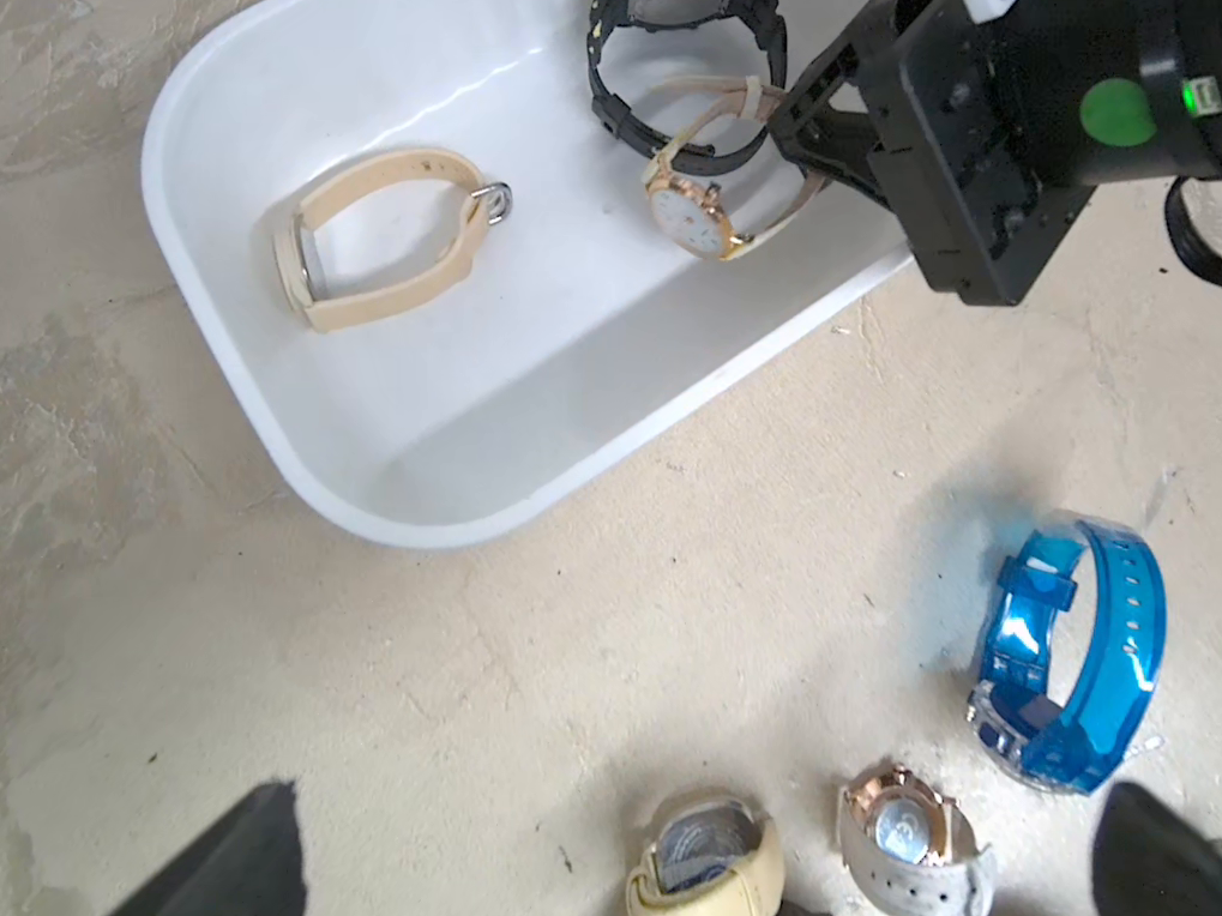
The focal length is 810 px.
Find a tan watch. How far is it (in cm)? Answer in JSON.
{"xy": [417, 164], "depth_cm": 28.6}
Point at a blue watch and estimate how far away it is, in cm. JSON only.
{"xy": [1057, 745], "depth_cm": 22.4}
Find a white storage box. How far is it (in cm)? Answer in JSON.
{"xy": [433, 420], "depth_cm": 27.2}
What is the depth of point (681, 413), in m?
0.213
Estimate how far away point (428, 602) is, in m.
0.261
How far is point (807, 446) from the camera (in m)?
0.285
